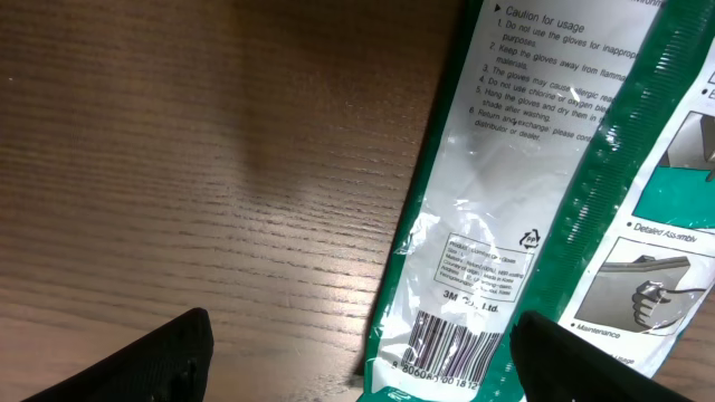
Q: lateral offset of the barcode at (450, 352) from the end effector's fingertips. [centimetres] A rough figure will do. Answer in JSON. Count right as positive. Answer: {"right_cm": 4}
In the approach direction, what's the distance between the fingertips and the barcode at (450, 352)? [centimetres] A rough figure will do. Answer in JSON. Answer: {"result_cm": 4}
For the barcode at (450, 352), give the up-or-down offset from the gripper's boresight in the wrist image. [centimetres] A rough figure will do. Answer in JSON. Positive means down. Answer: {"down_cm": 5}
